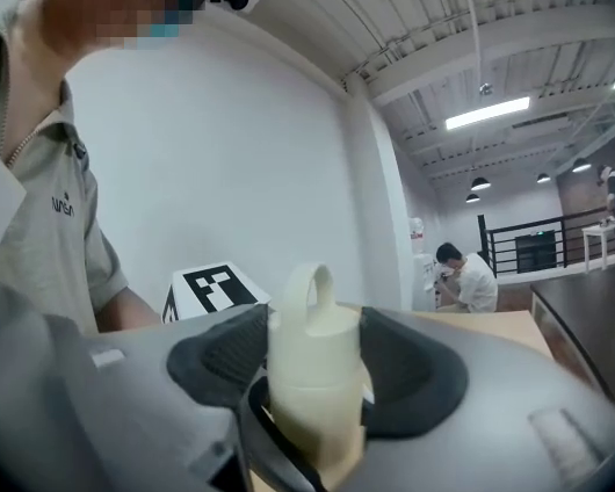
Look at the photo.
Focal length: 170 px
1. Estimate how far from the lens pixel column 247, row 232 is.
around 73.2 cm
2. Nearer to camera: pixel column 359, row 77, or pixel column 441, row 160?
pixel column 359, row 77
3. camera to pixel column 209, row 100 distance pls
around 59.2 cm
4. what is distance of pixel column 302, row 64 to the camera
around 95.3 cm
5. Estimate the distance between the camera and pixel column 313, row 163.
around 105.8 cm
6. does the camera sit more than 110 cm from pixel column 468, row 139
yes
7. What is the distance between pixel column 468, row 139 and pixel column 441, row 160, measured point to point?
around 97.1 cm
